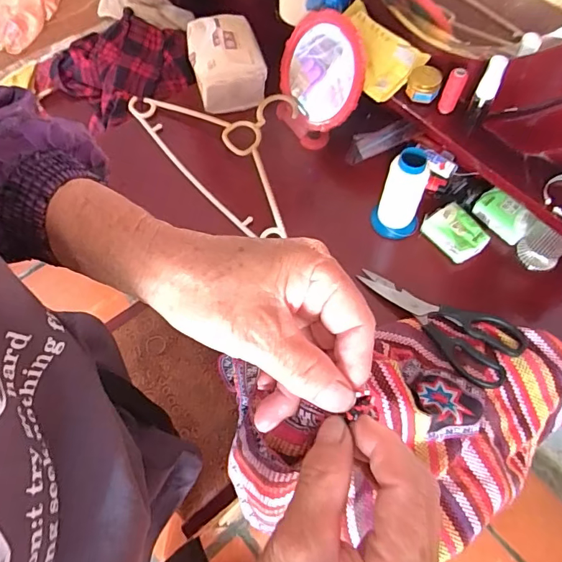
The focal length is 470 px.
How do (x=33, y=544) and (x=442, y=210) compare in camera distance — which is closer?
(x=33, y=544)

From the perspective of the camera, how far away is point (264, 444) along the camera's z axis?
27.4cm

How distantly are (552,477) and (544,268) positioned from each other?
0.714m

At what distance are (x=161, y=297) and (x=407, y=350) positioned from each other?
379mm

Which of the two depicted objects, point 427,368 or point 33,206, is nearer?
point 33,206

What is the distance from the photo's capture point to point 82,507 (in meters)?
0.221

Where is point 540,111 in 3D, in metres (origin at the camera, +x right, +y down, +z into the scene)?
(0.282, -0.184, 0.511)

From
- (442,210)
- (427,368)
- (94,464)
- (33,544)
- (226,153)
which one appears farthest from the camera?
(226,153)

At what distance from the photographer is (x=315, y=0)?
63.1cm

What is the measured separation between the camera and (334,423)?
218mm

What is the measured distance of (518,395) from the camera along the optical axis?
1.654ft

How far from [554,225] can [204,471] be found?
1.925 ft

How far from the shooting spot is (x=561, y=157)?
525 millimetres

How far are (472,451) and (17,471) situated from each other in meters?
0.426

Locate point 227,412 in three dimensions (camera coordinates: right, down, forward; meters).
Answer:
(-0.088, 0.214, 0.765)

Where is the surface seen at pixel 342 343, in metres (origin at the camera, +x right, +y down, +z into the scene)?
(0.029, 0.030, 0.222)

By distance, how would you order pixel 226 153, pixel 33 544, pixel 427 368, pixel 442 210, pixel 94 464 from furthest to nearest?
pixel 226 153, pixel 442 210, pixel 427 368, pixel 94 464, pixel 33 544

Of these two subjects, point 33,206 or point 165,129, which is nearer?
point 33,206

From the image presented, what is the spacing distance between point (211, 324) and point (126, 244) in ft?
0.179

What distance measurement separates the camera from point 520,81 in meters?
0.520

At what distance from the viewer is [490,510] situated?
1.481 feet

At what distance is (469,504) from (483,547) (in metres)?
0.699

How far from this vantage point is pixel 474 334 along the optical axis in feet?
1.716
